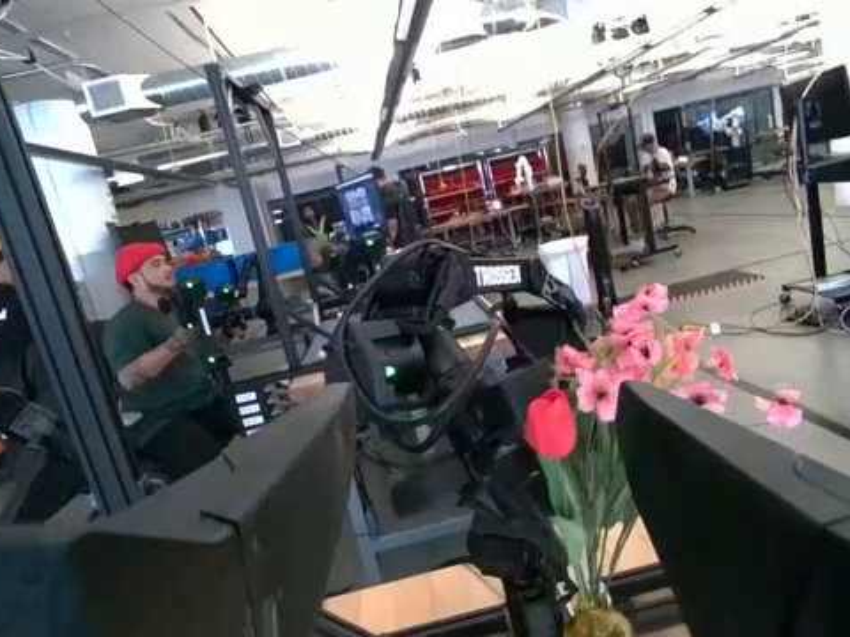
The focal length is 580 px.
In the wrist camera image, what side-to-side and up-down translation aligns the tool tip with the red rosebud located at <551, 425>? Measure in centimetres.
Right by 8.4 centimeters / down by 17.4 centimeters.
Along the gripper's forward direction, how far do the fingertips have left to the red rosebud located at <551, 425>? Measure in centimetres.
27.8 centimeters.
